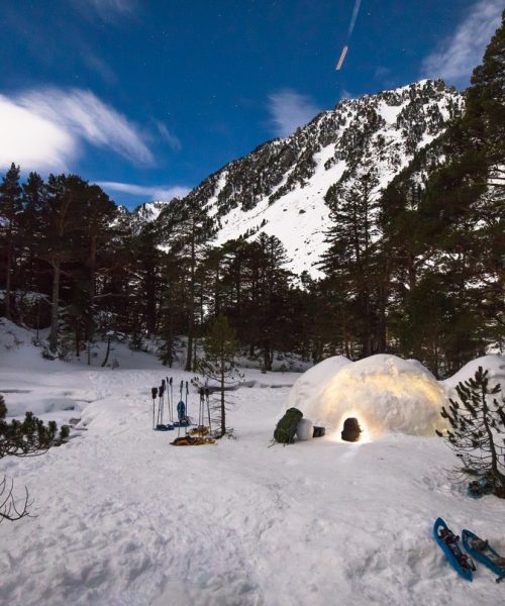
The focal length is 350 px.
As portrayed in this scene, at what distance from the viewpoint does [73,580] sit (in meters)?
4.50

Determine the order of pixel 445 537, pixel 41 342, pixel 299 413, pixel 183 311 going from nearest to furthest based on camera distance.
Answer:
1. pixel 445 537
2. pixel 299 413
3. pixel 41 342
4. pixel 183 311

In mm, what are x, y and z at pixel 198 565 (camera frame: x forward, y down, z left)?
(4938, 3709, 765)

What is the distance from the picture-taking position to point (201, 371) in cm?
1286

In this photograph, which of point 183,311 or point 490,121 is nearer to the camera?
point 490,121

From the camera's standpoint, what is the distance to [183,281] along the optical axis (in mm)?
30281

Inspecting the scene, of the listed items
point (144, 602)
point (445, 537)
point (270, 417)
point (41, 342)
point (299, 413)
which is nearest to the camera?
point (144, 602)

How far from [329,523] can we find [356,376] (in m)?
7.85

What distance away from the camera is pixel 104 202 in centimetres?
2820

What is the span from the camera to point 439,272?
630 inches

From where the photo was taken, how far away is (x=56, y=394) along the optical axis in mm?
18406

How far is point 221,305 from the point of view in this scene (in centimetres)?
3984

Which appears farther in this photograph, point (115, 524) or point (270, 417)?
point (270, 417)

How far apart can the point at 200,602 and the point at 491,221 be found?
15.3m

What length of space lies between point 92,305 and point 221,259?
12.2 metres

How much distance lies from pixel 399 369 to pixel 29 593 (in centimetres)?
1171

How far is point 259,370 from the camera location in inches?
1259

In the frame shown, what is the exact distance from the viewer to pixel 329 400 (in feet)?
44.8

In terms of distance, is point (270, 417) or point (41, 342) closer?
point (270, 417)

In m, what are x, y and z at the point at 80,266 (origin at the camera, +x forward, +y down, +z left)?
(30.81, -3.26, 15.21)

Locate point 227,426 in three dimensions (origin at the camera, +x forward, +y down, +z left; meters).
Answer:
(15.21, 5.39, 1.08)

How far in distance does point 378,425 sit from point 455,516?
599cm

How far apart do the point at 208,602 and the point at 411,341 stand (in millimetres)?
16973
